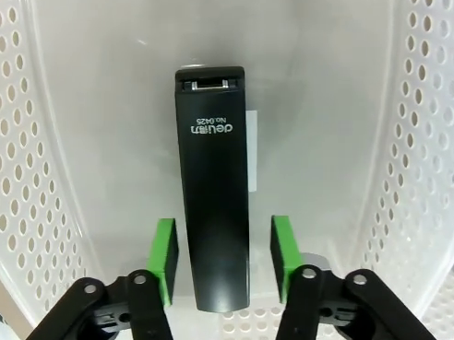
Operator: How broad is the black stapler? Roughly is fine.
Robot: 3 centimetres
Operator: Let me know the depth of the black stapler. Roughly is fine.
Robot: 13 centimetres
